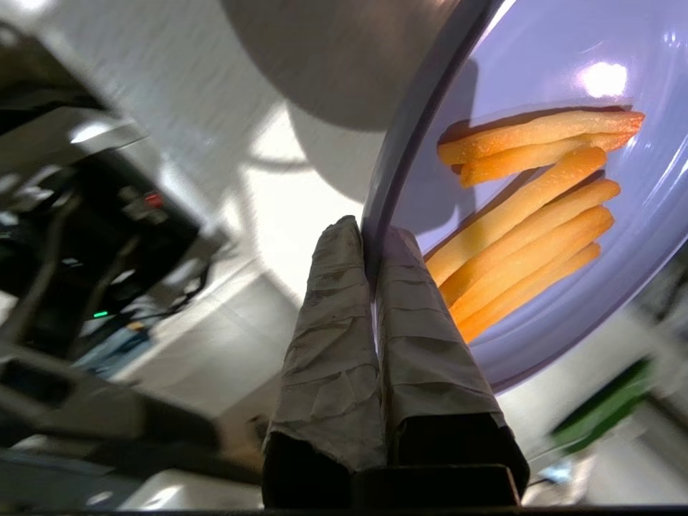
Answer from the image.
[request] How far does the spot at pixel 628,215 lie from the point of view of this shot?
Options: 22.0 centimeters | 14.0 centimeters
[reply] 22.0 centimeters
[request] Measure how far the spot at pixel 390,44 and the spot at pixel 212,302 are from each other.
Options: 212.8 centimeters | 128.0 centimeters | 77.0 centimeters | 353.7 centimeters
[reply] 128.0 centimeters
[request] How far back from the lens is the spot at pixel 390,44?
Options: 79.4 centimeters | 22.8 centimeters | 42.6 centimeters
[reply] 22.8 centimeters
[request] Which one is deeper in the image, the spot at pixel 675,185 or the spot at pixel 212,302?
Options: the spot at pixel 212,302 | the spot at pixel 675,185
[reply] the spot at pixel 212,302
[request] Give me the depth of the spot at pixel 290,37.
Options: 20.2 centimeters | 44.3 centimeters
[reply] 20.2 centimeters
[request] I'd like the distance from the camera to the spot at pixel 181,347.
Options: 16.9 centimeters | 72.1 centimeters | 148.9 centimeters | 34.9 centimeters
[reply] 148.9 centimeters
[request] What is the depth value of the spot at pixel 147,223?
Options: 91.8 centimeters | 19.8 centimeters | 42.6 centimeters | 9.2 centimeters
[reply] 91.8 centimeters
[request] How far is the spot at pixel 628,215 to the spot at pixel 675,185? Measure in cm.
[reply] 2.3 centimeters
